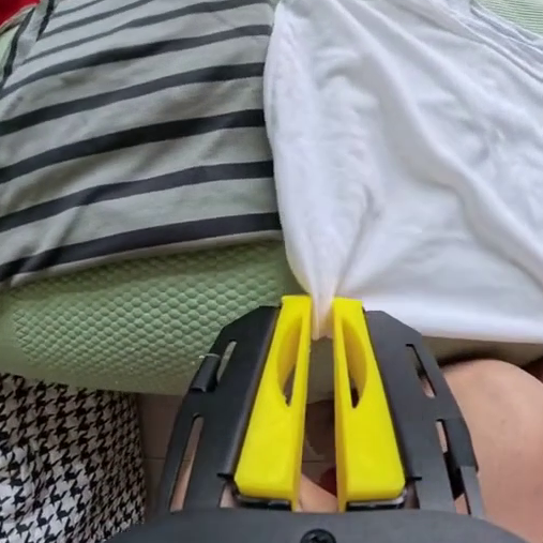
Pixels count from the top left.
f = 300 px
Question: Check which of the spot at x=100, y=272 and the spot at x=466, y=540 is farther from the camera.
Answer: Comparing how far the spot at x=100, y=272 and the spot at x=466, y=540 are from the camera, the farther is the spot at x=100, y=272.

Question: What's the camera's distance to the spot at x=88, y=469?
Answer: Looking through the camera, the spot at x=88, y=469 is about 42.2 cm away.

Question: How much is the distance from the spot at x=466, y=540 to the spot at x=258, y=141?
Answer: The distance separating the spot at x=466, y=540 and the spot at x=258, y=141 is roughly 24.1 cm.

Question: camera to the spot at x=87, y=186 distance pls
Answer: The photo places the spot at x=87, y=186 at a depth of 21.2 cm.

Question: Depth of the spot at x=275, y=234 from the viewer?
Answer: The spot at x=275, y=234 lies at roughly 21.7 cm from the camera.

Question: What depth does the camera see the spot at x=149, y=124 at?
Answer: The distance between the lens and the spot at x=149, y=124 is 21.2 cm.

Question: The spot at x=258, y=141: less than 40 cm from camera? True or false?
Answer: true

